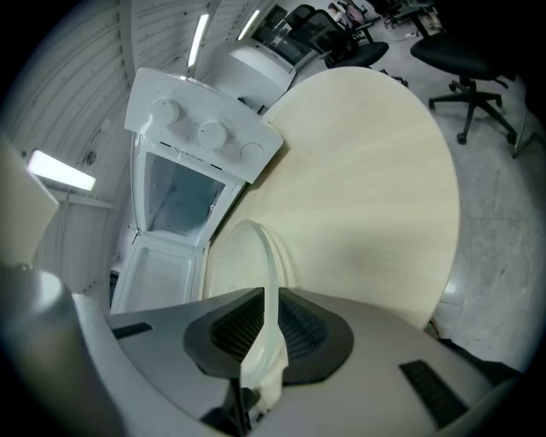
Operator: What distance is the surface at 336,274 from the camera at?
Options: 0.09 m | 0.18 m
Robot: 0.09 m
Operator: If you stretched a string from the surface at 163,247 straight to the surface at 218,287, how long would it be?
Options: 0.06 m | 0.58 m | 0.13 m | 0.27 m
Robot: 0.27 m
Operator: The surface at 202,294 is it farther from camera than the surface at 202,167?
Options: No | Yes
Robot: Yes
